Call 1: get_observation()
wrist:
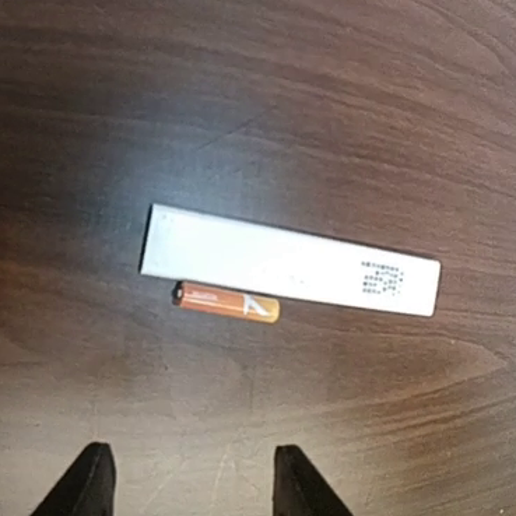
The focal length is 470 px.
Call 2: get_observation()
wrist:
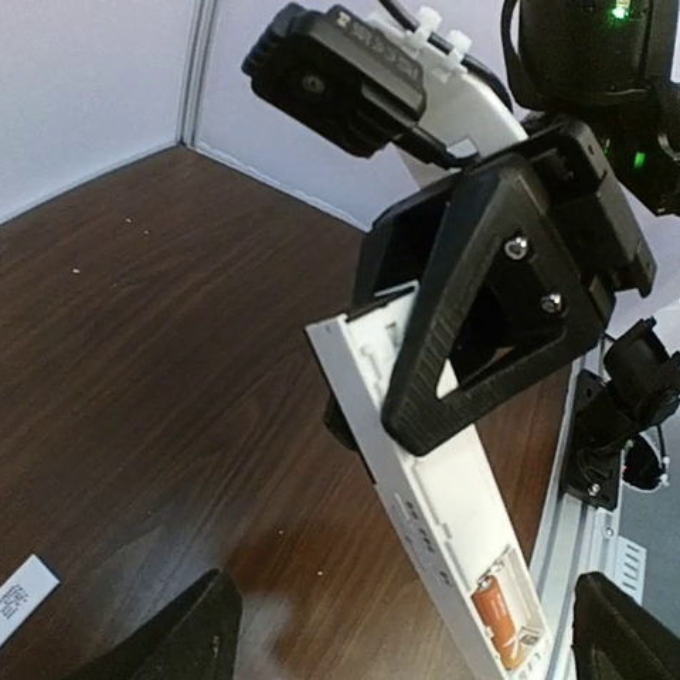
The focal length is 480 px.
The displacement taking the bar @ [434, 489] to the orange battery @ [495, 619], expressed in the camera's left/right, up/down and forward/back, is 2.2 centimetres to the right, 5.0 centimetres down and 1.1 centimetres forward.
